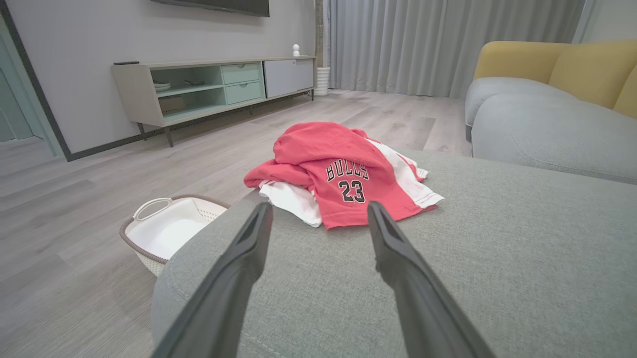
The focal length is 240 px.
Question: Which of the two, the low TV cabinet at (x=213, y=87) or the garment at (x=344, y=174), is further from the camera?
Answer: The low TV cabinet.

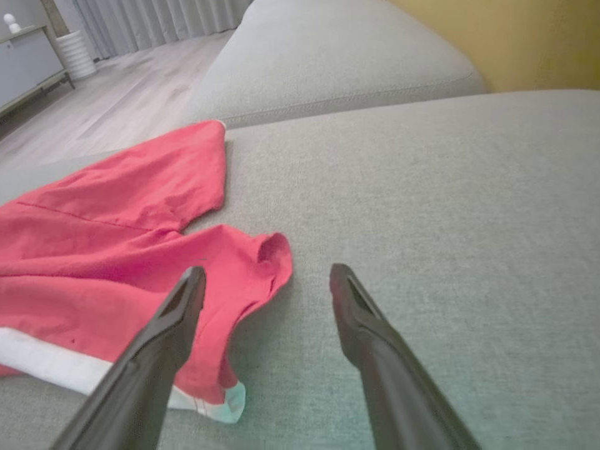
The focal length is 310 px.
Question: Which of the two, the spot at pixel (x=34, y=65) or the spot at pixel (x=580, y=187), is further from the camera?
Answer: The spot at pixel (x=34, y=65).

